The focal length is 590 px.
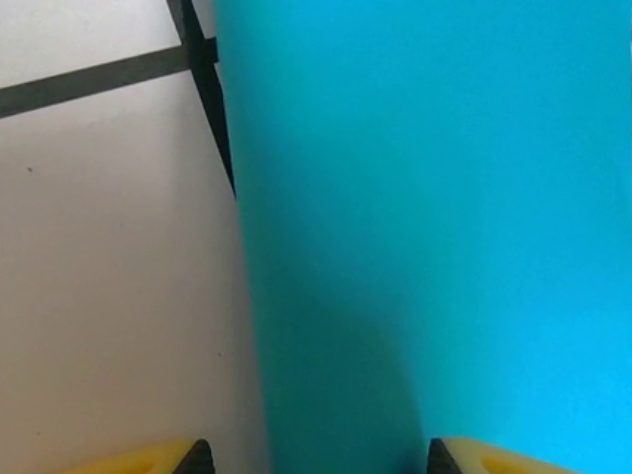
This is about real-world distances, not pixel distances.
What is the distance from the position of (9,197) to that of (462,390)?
0.08 metres

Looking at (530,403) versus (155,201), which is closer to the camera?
(155,201)

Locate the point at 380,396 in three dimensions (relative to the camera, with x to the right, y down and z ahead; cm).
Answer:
(1.1, 2.7, 9.9)

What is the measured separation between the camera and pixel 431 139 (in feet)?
0.35

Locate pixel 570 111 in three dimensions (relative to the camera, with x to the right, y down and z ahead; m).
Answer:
(0.053, -0.026, 0.123)

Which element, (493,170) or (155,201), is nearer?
(155,201)

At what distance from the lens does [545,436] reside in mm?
118

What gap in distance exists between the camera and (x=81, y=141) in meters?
0.09

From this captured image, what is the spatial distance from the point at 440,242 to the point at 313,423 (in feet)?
0.13

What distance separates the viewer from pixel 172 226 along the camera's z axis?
3.61 inches

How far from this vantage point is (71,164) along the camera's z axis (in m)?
0.09

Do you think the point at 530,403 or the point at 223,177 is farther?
the point at 530,403

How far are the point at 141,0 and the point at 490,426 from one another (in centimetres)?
9.7

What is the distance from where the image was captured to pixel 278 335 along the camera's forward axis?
93 mm

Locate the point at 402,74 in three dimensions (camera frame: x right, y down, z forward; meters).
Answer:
(0.015, -0.028, 0.102)

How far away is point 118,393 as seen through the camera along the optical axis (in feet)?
0.29

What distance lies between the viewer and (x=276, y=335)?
0.305 feet

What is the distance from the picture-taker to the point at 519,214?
116 mm

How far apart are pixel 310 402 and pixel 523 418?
0.05m

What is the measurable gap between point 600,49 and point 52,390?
12.6 centimetres
